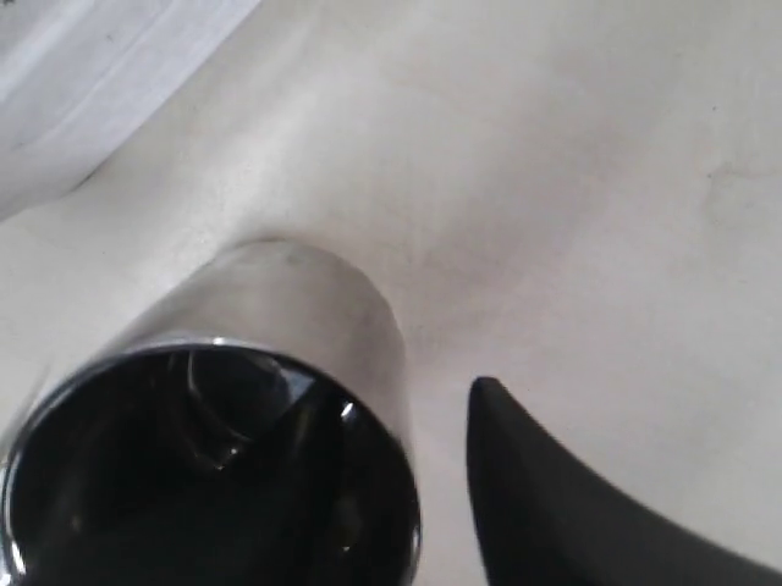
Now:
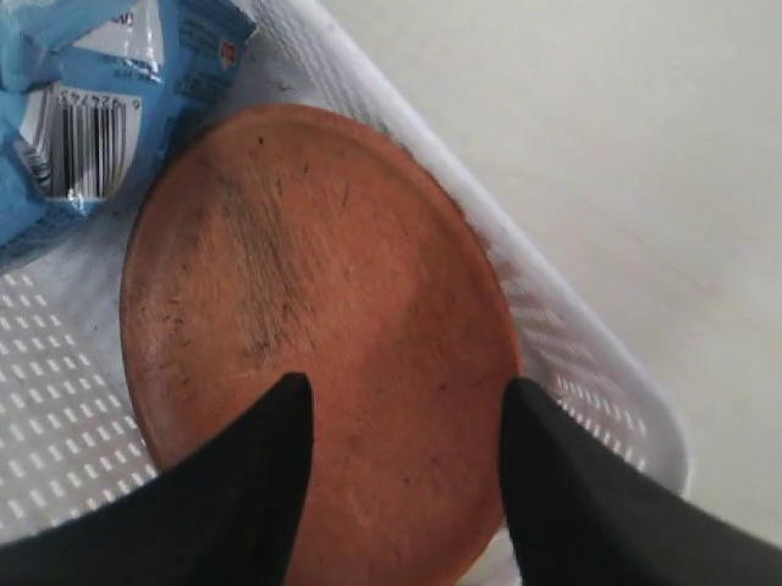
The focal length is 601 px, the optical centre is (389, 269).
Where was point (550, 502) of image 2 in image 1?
on the gripper
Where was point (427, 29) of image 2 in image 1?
out of view
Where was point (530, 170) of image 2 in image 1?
out of view
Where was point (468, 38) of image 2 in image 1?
out of view
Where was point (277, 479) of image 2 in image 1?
on the gripper
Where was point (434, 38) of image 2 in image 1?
out of view
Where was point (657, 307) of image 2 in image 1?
out of view
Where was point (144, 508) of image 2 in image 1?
on the gripper
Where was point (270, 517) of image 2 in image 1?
on the gripper
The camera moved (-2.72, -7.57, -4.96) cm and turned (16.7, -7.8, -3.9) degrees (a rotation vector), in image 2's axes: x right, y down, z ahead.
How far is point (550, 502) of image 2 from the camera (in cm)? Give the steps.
Match in image 1: it moves with the camera, so can't triangulate
Depth by eye: about 8.7 cm
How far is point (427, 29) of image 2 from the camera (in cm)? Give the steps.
Match in image 1: out of view, so can't triangulate
Depth by eye: about 23.1 cm
